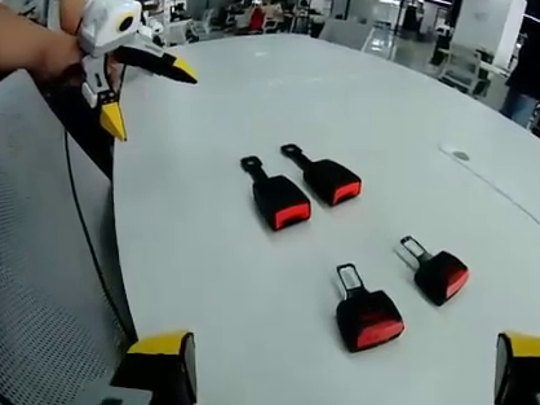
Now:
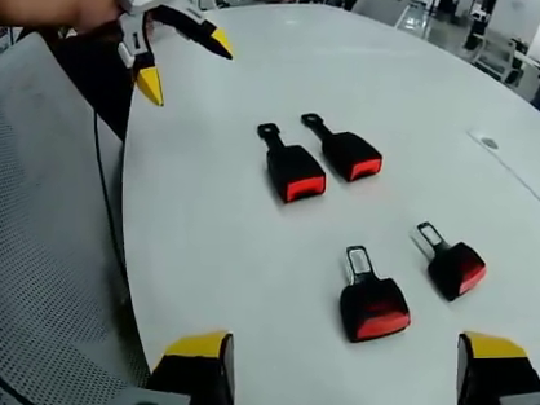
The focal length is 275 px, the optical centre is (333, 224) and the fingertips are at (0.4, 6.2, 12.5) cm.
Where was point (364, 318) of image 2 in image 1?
[360, 329]
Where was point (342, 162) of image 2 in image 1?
[324, 188]
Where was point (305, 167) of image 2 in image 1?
[290, 195]
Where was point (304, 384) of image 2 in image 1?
[309, 396]
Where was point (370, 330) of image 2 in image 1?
[366, 339]
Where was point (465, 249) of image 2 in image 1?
[447, 256]
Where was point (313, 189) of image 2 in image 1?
[299, 216]
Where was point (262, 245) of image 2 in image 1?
[256, 271]
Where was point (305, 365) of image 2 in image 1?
[308, 377]
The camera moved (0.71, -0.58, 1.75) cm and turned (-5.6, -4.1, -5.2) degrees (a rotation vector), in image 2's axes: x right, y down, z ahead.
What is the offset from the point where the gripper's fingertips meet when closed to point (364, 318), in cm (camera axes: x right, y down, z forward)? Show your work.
Match in image 1: (360, 329)
Lens distortion: too large to triangulate
Estimated depth ≈ 21.0 cm
Right of the camera ≈ 2.5 cm
Down from the camera ≈ 7.5 cm
Offset = (right, down, depth) - fingertips = (2.5, 7.5, 21.0) - (0.4, 6.2, 12.5) = (2.1, 1.3, 8.5) cm
Between the fingers? no
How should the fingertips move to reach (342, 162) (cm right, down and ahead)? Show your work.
Match in image 1: (324, 188)
Lens distortion: small
With the camera's turn undone = (324, 188) rotated by (5.6, 4.1, 5.2) degrees = (348, 160)
Shift in x = 348 - 342 = 6 px, too small to triangulate
Estimated depth ≈ 32.7 cm
Right of the camera ≈ 1.2 cm
Down from the camera ≈ -7.5 cm
Offset = (right, down, depth) - fingertips = (1.2, -7.5, 32.7) - (0.4, 6.2, 12.5) = (0.8, -13.7, 20.2) cm
Between the fingers? no
